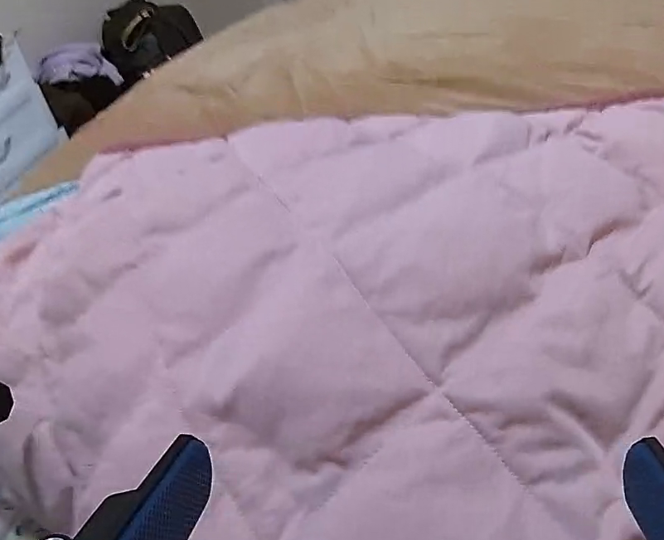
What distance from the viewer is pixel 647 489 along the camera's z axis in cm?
8.3

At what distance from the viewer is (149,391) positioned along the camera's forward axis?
18.6 centimetres

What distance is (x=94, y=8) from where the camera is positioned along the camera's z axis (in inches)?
79.08

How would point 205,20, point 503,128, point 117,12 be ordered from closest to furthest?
point 503,128
point 117,12
point 205,20

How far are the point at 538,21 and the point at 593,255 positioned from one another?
699 millimetres

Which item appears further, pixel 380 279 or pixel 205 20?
pixel 205 20

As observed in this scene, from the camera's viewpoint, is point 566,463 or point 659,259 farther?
point 659,259

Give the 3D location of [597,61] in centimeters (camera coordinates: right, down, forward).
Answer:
(30.9, -26.0, 51.8)

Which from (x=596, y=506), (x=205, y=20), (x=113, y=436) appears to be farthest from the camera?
(x=205, y=20)

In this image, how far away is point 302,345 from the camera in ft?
0.560

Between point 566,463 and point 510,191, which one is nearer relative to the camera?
point 566,463

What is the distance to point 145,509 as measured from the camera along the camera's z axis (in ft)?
0.268

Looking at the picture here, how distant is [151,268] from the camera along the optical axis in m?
0.234

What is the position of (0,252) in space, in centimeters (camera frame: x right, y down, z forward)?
(-28.3, -1.9, 36.4)

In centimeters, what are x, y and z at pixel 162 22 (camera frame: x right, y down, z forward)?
(-81.3, -112.4, 205.4)

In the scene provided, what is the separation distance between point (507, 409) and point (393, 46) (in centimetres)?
71.8

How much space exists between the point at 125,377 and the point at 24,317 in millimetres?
115

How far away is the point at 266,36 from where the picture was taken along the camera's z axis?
111.7 cm

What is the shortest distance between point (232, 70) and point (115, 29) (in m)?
1.521

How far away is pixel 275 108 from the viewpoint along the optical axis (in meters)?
0.634

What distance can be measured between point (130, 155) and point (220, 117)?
0.310 m

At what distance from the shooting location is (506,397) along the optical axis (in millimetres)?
141

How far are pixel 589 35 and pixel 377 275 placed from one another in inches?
25.17
